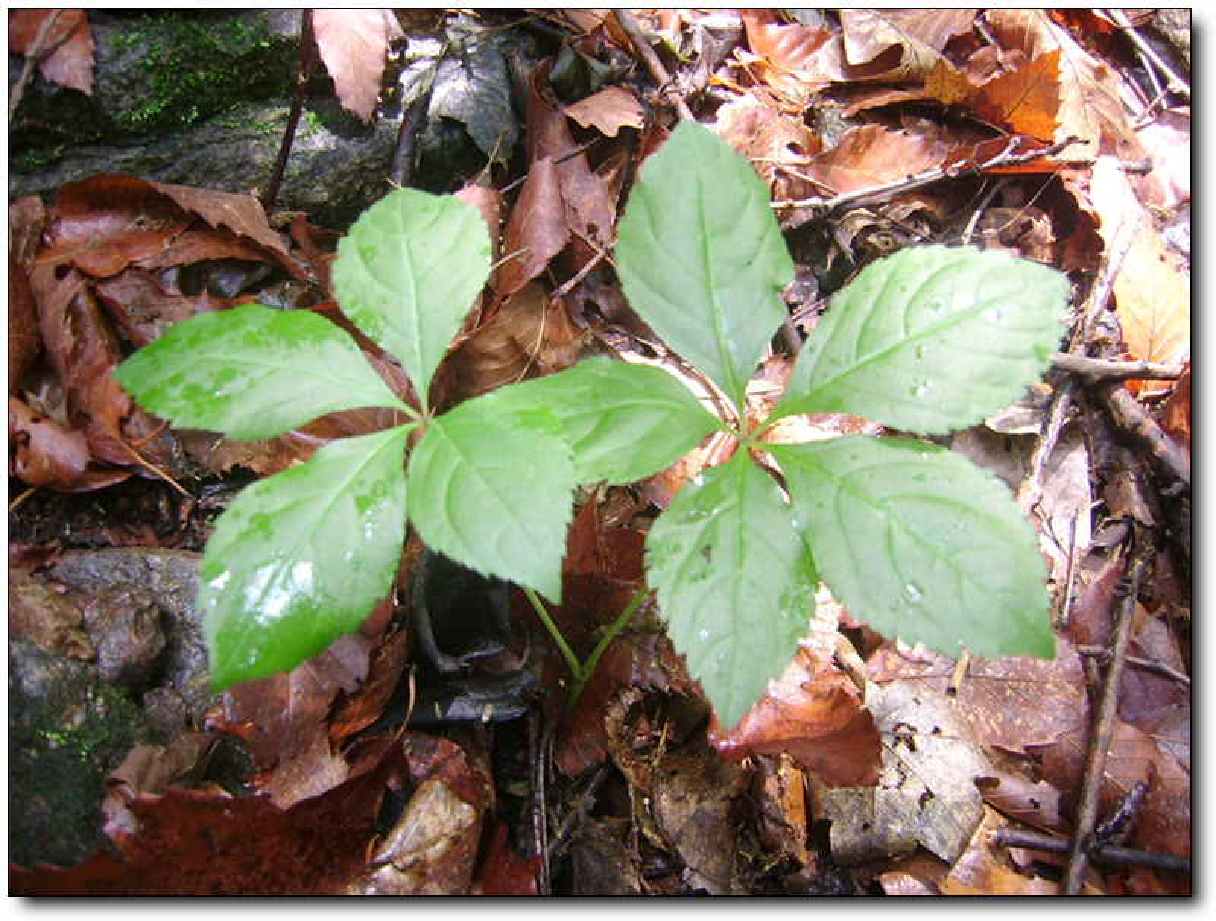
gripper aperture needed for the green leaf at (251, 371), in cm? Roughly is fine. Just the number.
4
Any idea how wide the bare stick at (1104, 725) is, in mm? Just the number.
7
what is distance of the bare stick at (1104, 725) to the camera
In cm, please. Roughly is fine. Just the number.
32
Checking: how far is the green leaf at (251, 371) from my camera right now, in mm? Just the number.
237
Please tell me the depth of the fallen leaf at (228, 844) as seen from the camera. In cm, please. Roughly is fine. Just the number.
25
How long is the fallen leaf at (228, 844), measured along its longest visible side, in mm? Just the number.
110
